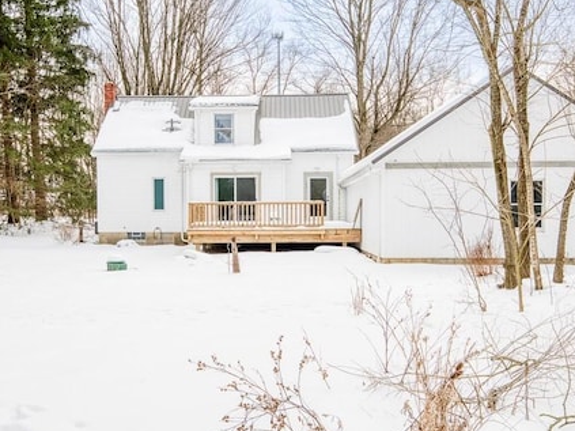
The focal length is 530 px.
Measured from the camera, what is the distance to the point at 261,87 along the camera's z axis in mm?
28121

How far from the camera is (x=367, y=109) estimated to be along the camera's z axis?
25.3 metres

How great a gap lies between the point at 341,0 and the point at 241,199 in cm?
1131

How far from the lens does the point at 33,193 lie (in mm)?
20856

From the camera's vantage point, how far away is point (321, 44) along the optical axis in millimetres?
24588

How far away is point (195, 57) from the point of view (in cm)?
2662

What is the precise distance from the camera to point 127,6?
2545cm

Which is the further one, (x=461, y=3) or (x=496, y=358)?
(x=461, y=3)

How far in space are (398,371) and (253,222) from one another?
37.5 ft

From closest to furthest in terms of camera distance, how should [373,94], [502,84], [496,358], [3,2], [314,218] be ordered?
[496,358] < [502,84] < [314,218] < [3,2] < [373,94]

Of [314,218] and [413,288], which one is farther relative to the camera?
[314,218]

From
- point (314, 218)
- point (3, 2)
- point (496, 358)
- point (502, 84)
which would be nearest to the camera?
point (496, 358)

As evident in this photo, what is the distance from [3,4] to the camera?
66.0 ft

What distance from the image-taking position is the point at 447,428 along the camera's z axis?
3070 mm

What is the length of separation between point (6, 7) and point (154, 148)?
30.2 feet

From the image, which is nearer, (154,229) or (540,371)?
(540,371)

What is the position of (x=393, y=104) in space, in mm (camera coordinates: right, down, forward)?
(4803, -5082, 24800)

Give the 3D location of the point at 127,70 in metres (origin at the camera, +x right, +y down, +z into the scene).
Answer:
(-8.04, -7.26, 26.14)

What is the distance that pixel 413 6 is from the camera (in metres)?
23.6

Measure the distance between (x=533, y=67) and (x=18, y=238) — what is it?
58.0 feet

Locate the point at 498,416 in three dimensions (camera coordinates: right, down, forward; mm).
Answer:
(1371, 1317, 3506)

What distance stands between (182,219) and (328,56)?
1146 centimetres

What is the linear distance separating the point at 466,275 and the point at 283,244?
7685mm
